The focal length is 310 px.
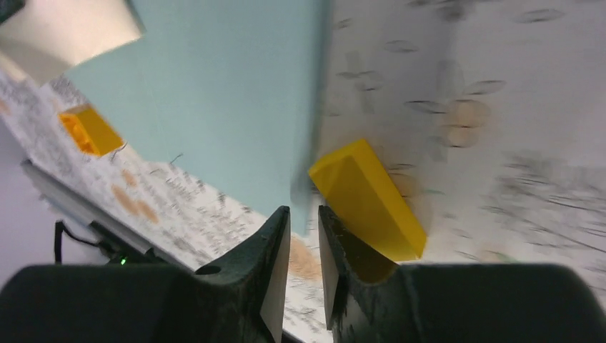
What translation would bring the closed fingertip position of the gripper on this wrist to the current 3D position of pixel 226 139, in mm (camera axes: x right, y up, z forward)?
(-41, 37, 12)

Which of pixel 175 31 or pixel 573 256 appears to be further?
pixel 175 31

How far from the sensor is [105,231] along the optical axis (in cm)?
42.3

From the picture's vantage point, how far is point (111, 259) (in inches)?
16.26

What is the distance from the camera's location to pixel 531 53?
0.248 feet

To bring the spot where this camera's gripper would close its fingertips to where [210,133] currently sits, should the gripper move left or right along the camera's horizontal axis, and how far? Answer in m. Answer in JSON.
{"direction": "left", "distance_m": 0.051}

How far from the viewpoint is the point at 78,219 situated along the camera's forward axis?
1.585ft

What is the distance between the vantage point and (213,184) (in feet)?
0.638

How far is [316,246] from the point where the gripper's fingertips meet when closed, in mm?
31

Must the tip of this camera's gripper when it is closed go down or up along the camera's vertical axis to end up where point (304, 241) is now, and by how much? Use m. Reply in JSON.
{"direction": "down", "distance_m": 0.020}

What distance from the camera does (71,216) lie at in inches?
19.85

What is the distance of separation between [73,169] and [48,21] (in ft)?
0.898

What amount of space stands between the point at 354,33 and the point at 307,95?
30mm

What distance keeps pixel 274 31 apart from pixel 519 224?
10.7cm

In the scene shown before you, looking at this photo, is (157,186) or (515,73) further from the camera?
(157,186)

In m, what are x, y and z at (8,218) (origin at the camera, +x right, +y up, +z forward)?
(-0.521, -0.076, 0.535)

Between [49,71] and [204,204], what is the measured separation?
11.2 cm

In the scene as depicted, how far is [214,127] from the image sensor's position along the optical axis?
16.1cm

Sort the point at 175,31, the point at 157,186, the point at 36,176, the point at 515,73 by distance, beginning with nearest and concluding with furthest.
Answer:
1. the point at 515,73
2. the point at 175,31
3. the point at 157,186
4. the point at 36,176

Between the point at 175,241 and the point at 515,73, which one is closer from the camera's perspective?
the point at 515,73

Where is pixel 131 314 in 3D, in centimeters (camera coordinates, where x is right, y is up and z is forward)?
(-1.7, -1.4, 3.1)

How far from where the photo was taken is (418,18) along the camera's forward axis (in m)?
0.085

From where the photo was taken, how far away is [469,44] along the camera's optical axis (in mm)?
81

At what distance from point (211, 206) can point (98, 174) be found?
0.582 ft

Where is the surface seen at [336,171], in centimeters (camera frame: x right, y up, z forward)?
(1.1, 0.1, 11.4)

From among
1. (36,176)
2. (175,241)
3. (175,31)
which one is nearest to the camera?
(175,31)

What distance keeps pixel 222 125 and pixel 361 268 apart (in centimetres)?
10.9
